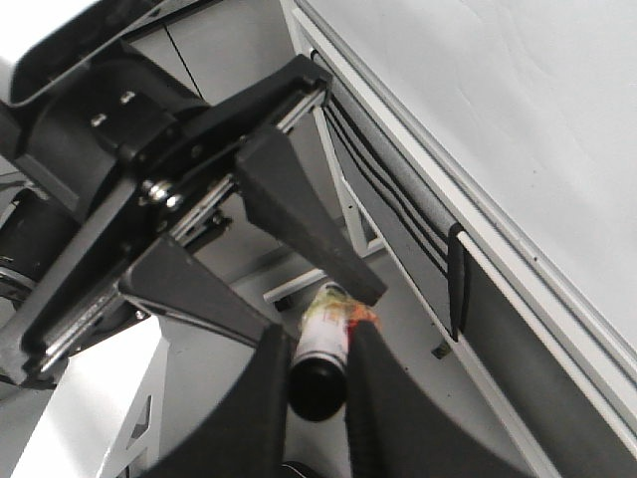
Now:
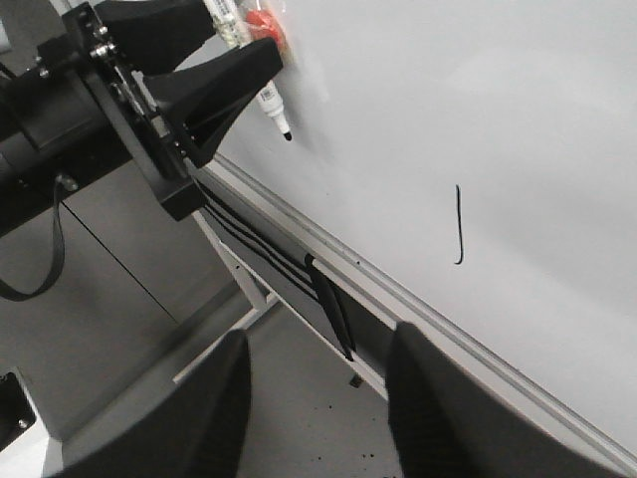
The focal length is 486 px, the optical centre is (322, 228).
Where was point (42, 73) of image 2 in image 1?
moved
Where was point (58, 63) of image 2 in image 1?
moved
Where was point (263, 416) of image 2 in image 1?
hidden
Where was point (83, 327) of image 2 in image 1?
hidden
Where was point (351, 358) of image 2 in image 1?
[456, 339]
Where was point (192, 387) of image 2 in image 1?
on the gripper
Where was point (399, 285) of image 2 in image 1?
[590, 305]
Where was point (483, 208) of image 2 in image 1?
out of view
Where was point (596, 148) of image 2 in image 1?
out of view
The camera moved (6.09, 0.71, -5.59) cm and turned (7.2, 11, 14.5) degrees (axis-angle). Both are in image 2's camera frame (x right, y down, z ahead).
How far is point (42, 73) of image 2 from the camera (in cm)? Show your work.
In image 1: it moved, so can't triangulate
Depth by eye ~ 23.3 cm
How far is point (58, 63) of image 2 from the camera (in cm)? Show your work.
In image 1: it moved, so can't triangulate
Depth by eye ~ 23.1 cm
